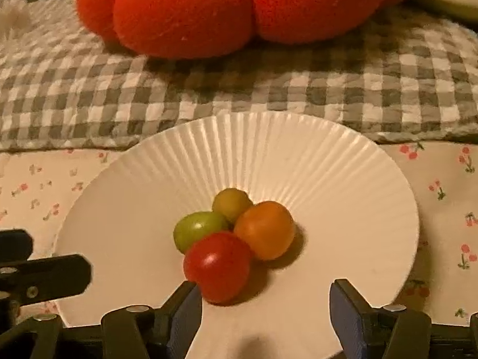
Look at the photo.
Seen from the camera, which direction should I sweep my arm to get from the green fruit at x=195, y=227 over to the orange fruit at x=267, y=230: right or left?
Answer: Right.
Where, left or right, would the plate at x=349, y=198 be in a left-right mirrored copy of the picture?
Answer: Left.
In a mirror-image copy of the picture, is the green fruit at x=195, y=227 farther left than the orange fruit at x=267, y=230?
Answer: No.
